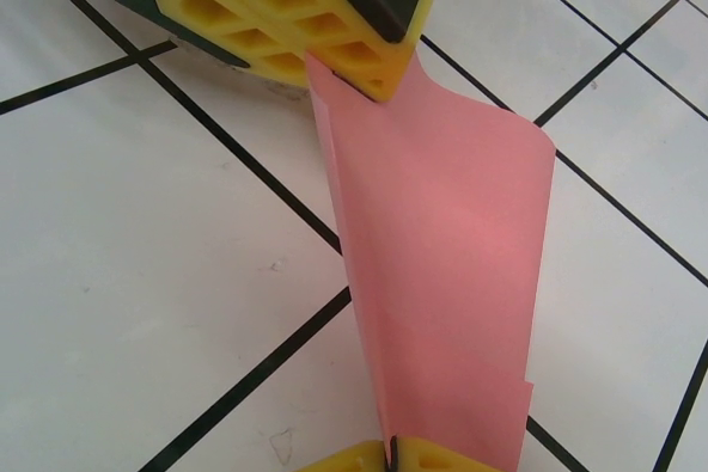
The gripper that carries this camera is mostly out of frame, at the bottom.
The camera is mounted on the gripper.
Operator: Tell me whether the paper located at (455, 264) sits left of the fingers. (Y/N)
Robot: N
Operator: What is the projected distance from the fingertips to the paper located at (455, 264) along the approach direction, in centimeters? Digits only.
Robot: 6.0
